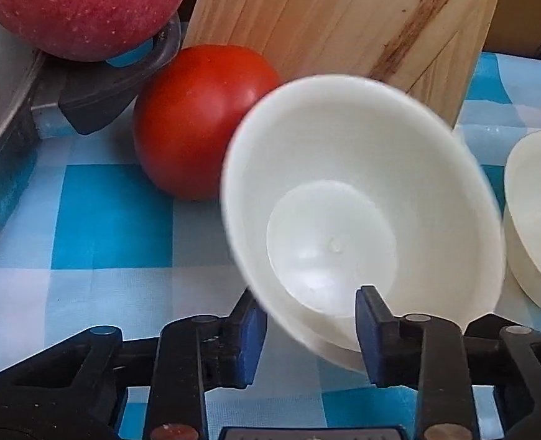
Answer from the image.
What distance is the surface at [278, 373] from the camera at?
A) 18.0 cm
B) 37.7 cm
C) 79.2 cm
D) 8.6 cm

A) 18.0 cm

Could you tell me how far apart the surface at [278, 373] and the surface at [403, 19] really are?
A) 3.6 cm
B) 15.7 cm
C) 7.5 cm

B) 15.7 cm

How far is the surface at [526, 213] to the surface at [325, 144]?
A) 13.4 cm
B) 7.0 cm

A) 13.4 cm

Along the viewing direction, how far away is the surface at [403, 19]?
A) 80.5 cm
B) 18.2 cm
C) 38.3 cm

B) 18.2 cm

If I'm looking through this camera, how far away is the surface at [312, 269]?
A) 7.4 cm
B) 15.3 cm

B) 15.3 cm

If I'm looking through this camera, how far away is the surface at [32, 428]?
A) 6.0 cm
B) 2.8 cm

A) 6.0 cm

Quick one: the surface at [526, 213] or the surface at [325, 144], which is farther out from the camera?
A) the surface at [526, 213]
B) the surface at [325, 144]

A) the surface at [526, 213]

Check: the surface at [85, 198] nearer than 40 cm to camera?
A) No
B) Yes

B) Yes

